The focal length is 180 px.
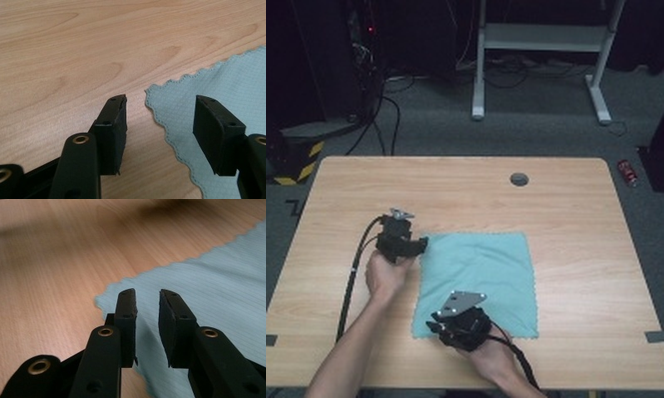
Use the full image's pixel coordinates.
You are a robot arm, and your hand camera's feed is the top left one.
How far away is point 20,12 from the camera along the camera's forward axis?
158mm

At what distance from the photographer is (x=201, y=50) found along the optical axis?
14.8cm

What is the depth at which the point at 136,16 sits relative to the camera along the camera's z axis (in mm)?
161

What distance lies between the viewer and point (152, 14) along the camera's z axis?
0.16m

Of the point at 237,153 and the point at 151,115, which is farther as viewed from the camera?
the point at 151,115

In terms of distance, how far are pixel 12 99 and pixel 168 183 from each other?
0.12m

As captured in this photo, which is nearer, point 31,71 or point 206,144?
point 206,144

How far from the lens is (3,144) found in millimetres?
112

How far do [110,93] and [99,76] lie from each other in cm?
1.6

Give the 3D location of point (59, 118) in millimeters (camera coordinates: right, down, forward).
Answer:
(-48, 12, 120)

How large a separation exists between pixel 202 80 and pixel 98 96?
78 millimetres

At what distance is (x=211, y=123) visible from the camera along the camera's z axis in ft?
0.25

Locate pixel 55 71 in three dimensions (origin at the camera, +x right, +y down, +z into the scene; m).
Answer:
(-0.056, -0.020, 0.135)

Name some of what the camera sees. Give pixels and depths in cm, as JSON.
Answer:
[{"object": "cloth", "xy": [259, 94], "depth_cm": 13.1}]

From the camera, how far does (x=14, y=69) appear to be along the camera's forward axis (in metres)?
0.13

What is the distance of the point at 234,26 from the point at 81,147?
17.0 cm

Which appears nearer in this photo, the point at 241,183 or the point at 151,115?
the point at 241,183

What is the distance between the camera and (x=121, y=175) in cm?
10.6
